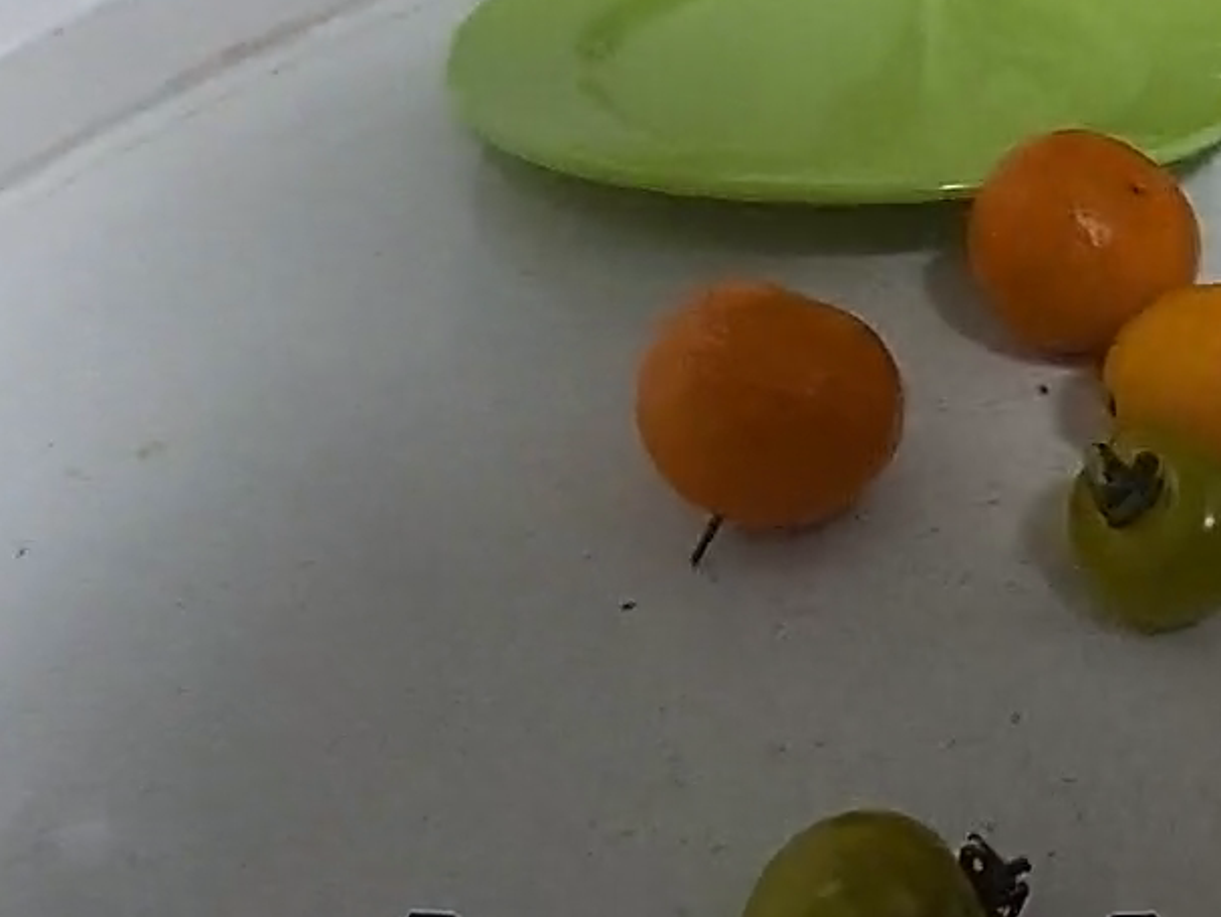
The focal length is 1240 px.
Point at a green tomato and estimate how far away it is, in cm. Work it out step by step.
Location: (1169, 531)
Endpoints: (1128, 625), (1194, 454)
Size in the image = √((1194 - 1128)² + (625 - 454)²) = 183 px
Physical size ≈ 2.6 cm
Distance from the camera = focal length × physical size / size in the image = 1240 × 2.6 / 183 = 17.6 cm
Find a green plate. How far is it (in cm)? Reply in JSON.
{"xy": [855, 47], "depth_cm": 31.2}
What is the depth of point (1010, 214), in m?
0.202
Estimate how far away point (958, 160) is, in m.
0.256
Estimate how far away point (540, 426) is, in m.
0.218
